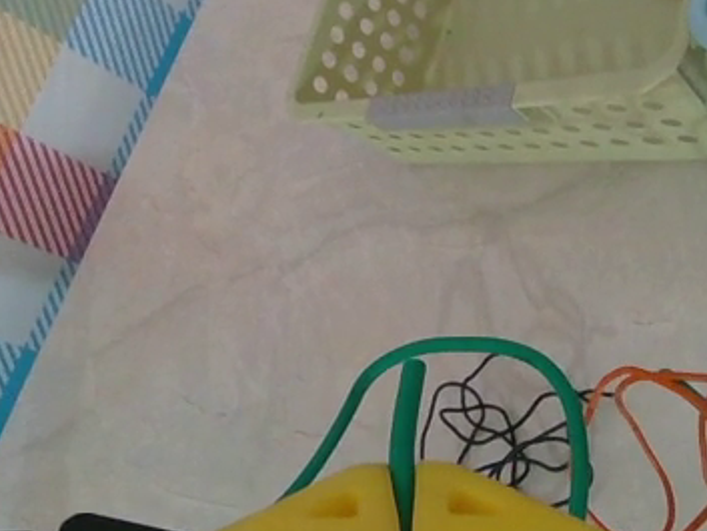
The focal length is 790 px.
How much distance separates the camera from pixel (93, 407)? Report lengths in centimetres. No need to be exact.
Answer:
about 58 cm
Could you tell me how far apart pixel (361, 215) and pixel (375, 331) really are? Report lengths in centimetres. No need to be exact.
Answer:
about 8 cm
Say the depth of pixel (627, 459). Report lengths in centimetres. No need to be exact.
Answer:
about 30 cm
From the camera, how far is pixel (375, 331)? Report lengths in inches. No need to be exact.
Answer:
about 16 in
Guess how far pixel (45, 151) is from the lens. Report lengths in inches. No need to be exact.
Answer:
about 28 in
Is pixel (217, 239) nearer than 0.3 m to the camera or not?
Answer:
no
